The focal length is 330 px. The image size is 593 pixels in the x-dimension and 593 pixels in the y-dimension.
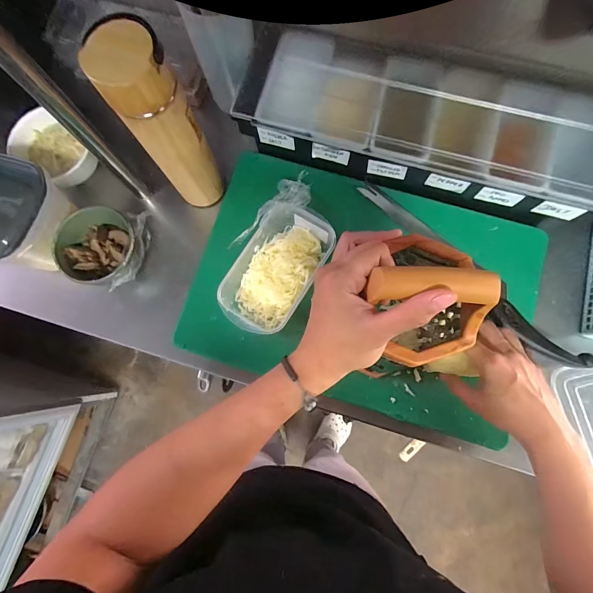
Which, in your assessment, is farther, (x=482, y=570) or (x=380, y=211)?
(x=482, y=570)

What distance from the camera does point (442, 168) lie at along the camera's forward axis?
15.87 inches

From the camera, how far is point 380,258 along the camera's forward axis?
9.18 inches

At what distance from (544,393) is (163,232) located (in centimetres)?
52.5

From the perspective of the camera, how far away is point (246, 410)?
0.259m

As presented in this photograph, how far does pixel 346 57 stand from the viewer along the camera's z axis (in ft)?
1.411

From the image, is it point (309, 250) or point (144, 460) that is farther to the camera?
point (309, 250)

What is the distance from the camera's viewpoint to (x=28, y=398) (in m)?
1.481

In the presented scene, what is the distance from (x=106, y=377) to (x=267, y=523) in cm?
145.9

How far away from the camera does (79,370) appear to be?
1.452m

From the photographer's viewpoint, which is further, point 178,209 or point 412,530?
point 412,530

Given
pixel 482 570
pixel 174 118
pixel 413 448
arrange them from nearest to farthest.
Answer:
pixel 174 118
pixel 413 448
pixel 482 570

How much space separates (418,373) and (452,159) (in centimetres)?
26.8

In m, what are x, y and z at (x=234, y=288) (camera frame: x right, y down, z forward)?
(-0.080, -0.010, 0.421)

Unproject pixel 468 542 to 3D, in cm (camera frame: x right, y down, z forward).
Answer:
(62.6, 89.2, 115.4)

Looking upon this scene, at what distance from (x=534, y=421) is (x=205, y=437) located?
0.307m

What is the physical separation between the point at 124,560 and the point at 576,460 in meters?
0.383

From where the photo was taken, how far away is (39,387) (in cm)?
150.7

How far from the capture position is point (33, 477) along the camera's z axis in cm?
95.3

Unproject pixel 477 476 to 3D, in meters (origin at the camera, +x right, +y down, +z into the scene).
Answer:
(0.675, 0.672, 1.193)

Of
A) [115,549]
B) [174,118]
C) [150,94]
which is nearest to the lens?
[115,549]

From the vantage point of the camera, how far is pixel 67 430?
99.3 cm
